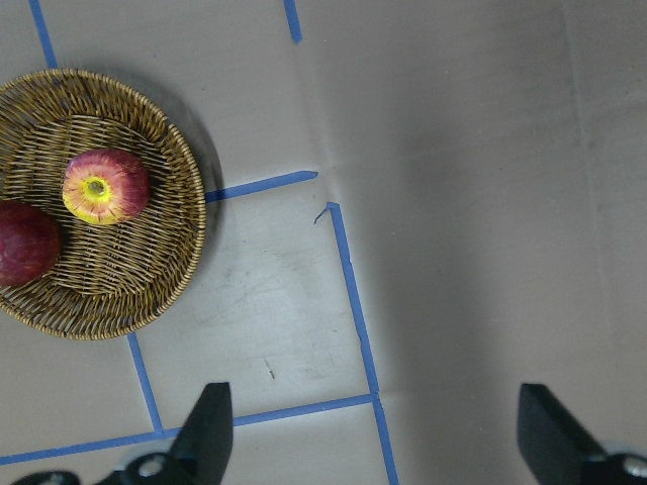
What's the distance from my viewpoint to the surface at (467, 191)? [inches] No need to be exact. About 17 in.
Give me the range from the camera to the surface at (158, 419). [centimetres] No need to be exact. About 50 cm.
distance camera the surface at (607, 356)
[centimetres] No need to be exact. About 47 cm.
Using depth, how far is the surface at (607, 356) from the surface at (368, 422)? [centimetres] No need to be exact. About 25 cm.
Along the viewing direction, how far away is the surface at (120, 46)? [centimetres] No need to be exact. About 44 cm.
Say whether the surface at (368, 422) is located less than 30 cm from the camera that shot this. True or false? False.
